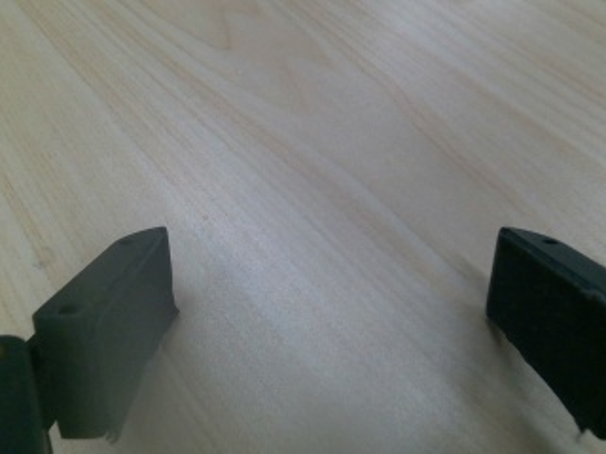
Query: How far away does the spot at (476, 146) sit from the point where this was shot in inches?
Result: 5.0
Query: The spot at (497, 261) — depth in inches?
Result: 3.4
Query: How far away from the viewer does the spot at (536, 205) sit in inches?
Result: 4.6
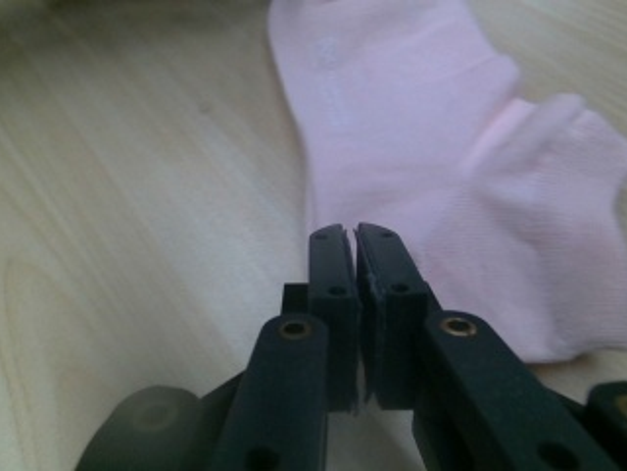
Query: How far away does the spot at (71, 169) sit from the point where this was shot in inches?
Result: 5.9
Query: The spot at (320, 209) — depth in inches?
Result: 4.7
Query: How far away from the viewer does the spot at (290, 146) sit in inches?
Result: 5.8
